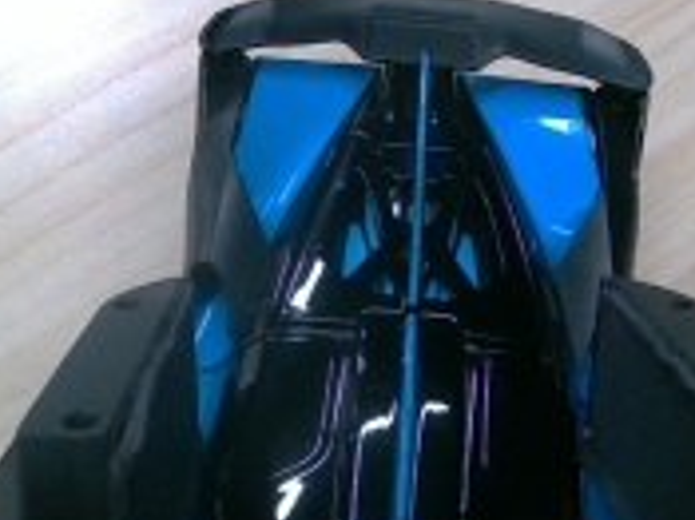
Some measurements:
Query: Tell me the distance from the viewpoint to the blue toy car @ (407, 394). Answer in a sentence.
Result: By my estimate, the blue toy car @ (407, 394) is 87 mm from the camera.
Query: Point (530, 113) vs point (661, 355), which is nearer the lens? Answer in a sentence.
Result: Looking at point (530, 113) and point (661, 355), the camera sits closer to point (661, 355).
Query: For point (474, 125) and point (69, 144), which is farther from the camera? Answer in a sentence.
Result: Comparing point (474, 125) with point (69, 144), the object at greater depth is point (69, 144).
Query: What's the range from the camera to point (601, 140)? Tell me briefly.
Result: Along the camera's viewing axis, point (601, 140) is 117 mm out.
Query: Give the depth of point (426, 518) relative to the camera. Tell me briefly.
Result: The scene depth at point (426, 518) is 82 mm.
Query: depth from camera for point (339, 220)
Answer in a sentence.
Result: From the viewpoint of this photo, point (339, 220) is 102 mm away.
